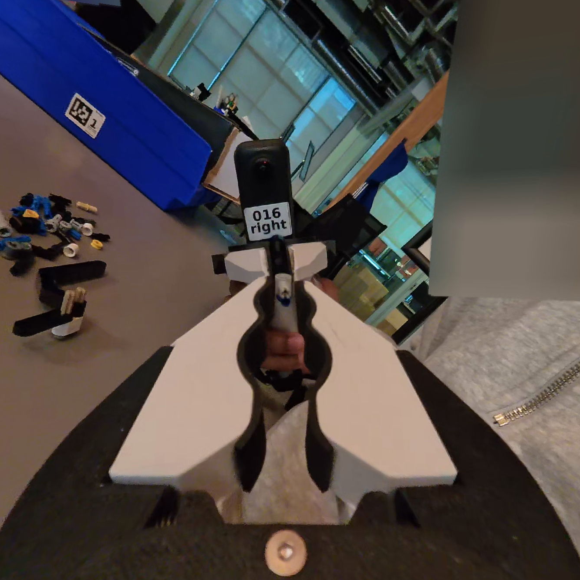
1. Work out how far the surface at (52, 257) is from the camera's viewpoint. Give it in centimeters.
22.0 centimeters
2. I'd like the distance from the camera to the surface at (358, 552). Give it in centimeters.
4.7 centimeters
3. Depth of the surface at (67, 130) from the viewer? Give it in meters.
0.437 meters
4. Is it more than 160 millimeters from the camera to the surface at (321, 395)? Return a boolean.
false
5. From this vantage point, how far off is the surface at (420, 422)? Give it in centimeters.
7.2 centimeters
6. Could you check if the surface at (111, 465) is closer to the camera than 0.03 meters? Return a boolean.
false
